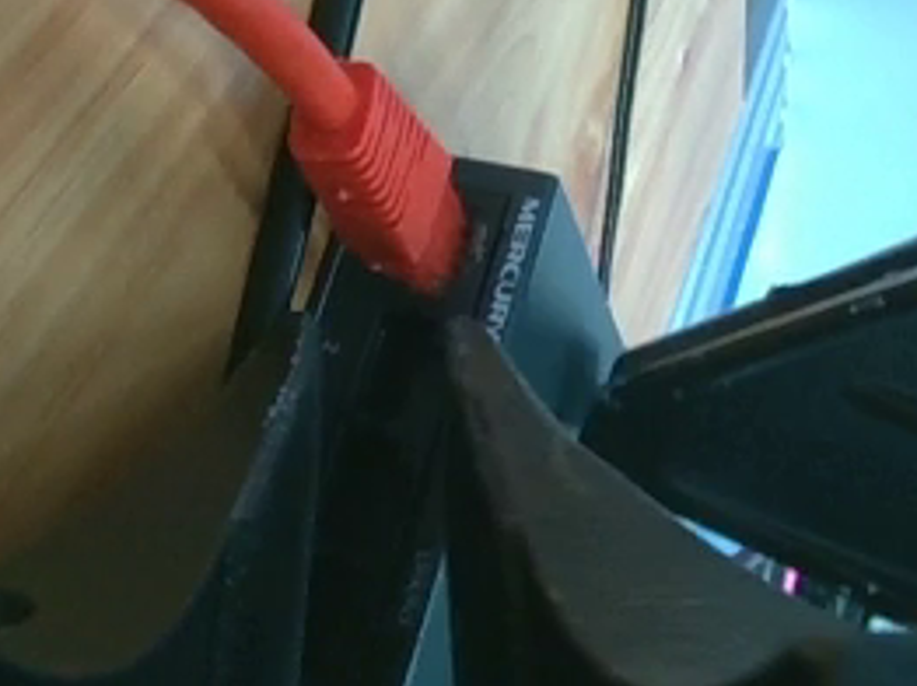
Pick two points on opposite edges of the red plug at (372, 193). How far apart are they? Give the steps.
Real size: about 1.5 cm
Endpoints: (334, 226), (436, 141)
Size in pixels = sqrt((436 - 334)^2 + (226 - 141)^2) = 133 px
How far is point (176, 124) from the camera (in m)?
0.13
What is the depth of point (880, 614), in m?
0.17
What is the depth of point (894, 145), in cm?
55.1
